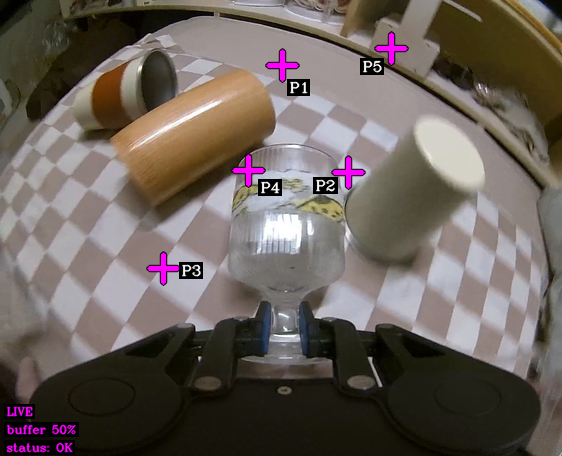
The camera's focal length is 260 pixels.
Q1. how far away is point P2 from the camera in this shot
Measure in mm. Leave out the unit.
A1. 229

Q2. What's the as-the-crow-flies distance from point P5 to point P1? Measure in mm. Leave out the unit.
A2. 233

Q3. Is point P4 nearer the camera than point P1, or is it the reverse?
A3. point P4

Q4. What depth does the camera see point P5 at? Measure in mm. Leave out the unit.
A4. 375

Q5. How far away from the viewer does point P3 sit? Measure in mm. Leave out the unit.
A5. 182

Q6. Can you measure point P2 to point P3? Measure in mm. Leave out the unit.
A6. 178

